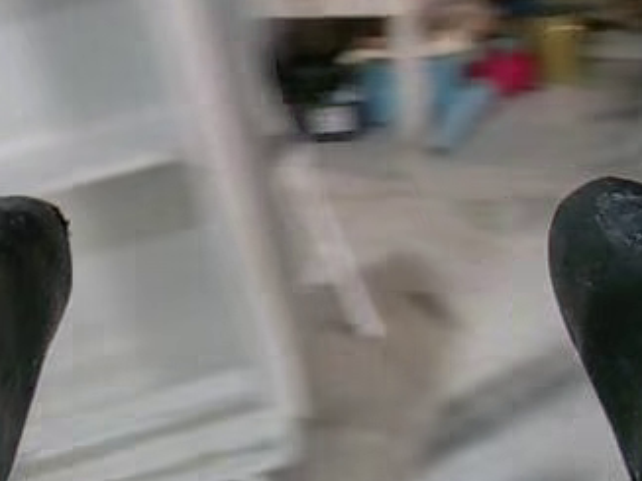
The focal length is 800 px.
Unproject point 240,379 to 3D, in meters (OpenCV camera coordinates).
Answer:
(-0.076, 0.127, 0.742)

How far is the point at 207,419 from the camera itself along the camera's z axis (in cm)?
75.4

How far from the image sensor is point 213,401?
2.443 feet

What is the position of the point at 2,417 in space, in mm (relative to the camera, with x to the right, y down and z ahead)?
(-32, 18, 80)

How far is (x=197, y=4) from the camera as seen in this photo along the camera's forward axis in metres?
0.54

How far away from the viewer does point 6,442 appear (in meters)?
0.08

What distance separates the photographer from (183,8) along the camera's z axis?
0.52 metres

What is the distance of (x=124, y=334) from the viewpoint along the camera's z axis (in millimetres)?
759

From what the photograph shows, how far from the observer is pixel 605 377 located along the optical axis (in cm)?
9.3

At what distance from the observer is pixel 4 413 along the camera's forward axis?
0.263 feet

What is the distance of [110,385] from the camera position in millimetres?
785

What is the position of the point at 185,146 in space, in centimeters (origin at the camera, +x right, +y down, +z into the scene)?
(-10.3, -7.1, 59.4)

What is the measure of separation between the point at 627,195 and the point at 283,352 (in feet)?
2.11
